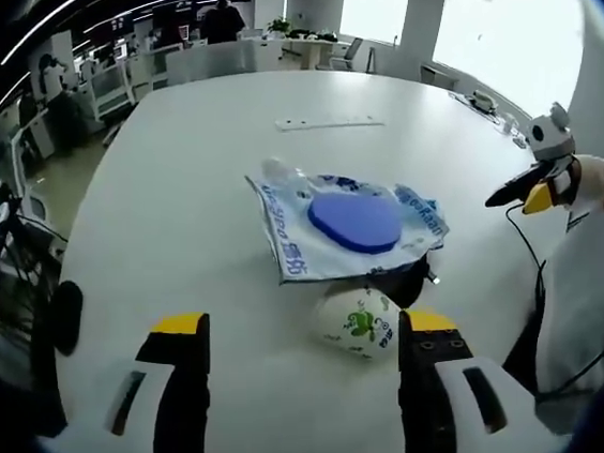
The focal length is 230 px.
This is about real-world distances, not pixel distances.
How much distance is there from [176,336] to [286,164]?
1.107 ft

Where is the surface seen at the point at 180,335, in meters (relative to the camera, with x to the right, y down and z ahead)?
(-0.052, 0.048, 0.079)

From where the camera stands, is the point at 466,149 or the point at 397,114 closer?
the point at 466,149

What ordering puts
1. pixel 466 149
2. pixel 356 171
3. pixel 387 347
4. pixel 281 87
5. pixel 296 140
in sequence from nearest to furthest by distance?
pixel 387 347
pixel 356 171
pixel 296 140
pixel 466 149
pixel 281 87

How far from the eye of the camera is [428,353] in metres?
0.070

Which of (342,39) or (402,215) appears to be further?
(342,39)

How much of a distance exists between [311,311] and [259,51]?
3195 millimetres

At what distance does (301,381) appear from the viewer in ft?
0.579

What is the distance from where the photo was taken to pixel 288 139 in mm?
432

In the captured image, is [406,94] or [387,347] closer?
[387,347]

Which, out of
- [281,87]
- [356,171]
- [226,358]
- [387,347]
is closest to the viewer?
[387,347]

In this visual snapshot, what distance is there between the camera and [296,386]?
0.569ft

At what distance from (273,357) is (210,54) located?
44.59 inches

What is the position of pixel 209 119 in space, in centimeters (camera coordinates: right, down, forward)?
(-23.2, -26.4, 48.5)

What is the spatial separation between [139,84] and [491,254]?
4.078 metres

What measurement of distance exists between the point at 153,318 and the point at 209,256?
0.103 m

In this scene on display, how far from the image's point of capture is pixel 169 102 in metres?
0.581

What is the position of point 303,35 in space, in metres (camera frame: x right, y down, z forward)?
(0.015, -2.782, 2.451)

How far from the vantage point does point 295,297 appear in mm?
234

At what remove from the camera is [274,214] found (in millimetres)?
179

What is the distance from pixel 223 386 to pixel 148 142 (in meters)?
0.510

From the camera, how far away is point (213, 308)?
215mm

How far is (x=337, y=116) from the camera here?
53.0 cm
